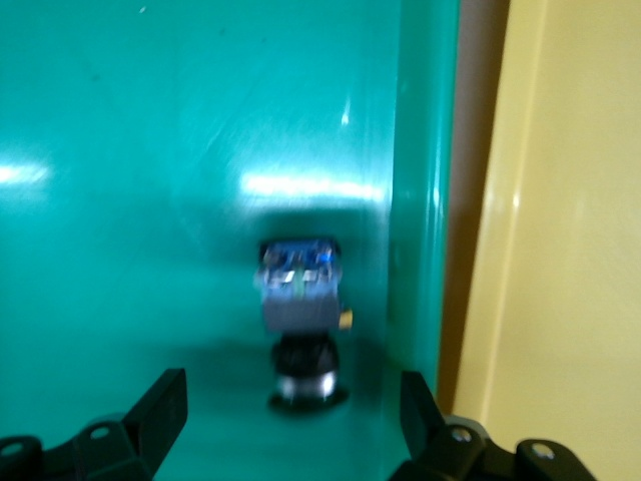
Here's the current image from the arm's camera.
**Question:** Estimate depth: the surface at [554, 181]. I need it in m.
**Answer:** 0.187 m.

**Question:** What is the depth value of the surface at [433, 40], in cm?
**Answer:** 16.1 cm.

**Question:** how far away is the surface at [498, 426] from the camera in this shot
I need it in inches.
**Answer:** 7.8 in.

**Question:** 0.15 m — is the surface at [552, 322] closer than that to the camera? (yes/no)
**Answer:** No.

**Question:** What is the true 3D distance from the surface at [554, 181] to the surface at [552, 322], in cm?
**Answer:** 7.0 cm.

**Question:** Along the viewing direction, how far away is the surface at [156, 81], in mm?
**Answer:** 186 mm.

